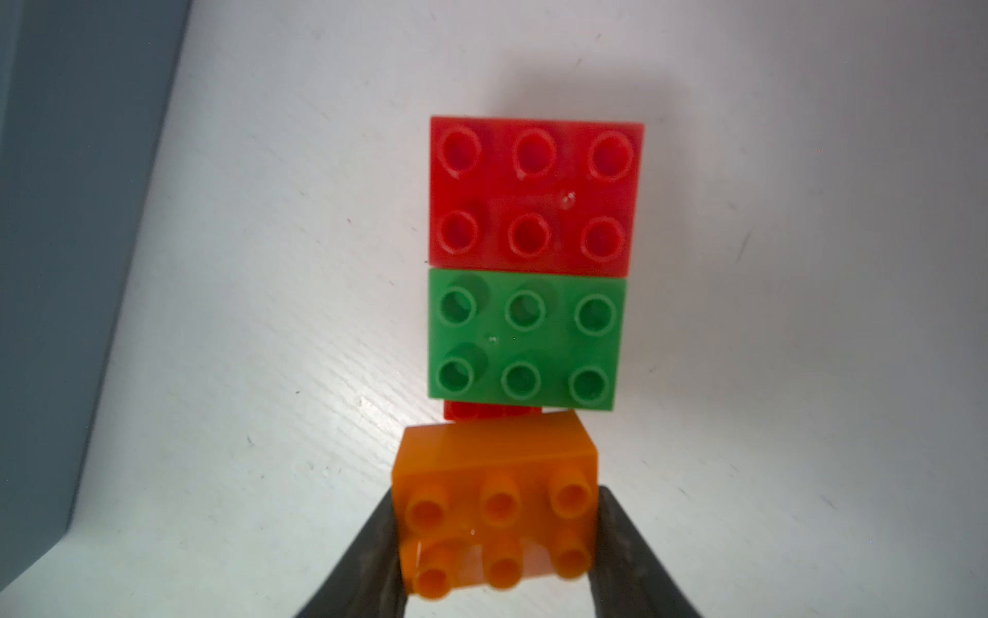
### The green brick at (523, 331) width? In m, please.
About 0.029 m.

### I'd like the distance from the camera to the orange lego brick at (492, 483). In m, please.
About 0.071 m.

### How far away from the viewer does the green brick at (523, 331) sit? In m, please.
About 0.080 m.

